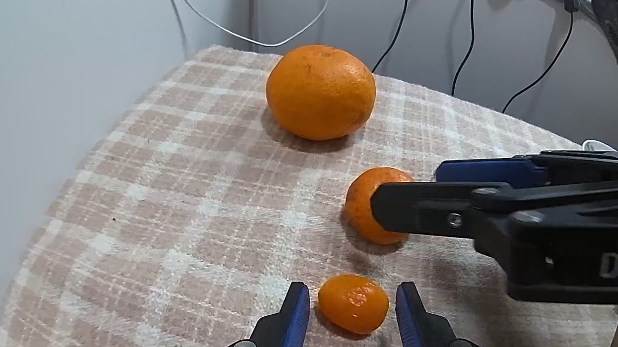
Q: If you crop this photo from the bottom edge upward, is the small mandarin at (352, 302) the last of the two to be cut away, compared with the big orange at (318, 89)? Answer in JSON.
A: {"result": "no"}
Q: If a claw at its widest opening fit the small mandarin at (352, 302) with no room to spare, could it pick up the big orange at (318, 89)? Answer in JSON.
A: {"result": "no"}
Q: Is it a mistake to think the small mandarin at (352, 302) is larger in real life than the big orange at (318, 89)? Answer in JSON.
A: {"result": "yes"}
